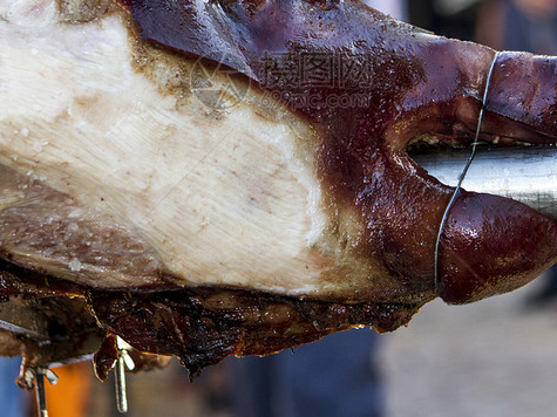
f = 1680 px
Q1. How far is pixel <387, 191> from me, looking through this camera? Report lengths in m.
A1. approx. 1.012m

Q2. I want to know how far the thin metal wire is from the camera. Report lengths in m.
A2. approx. 1.025m

Q3. From where this photo was taken, how far away is pixel <344, 288>? Report lengths in m.
A3. approx. 1.022m

Q4. I want to know how far pixel <65, 66> is from the thin metal wire at pixel <466, 169>. Report lengths in m.
A4. approx. 0.252m

Q5. What is the distance between the camera and pixel <430, 180>? Report lengths in m.
A5. approx. 1.020m

Q6. Q: distance between pixel <344, 288> and pixel <387, 191>? Report lengths in m.
A6. approx. 0.066m

Q7. depth from camera for pixel <65, 66>
Report lengths in m.
A7. approx. 0.981m

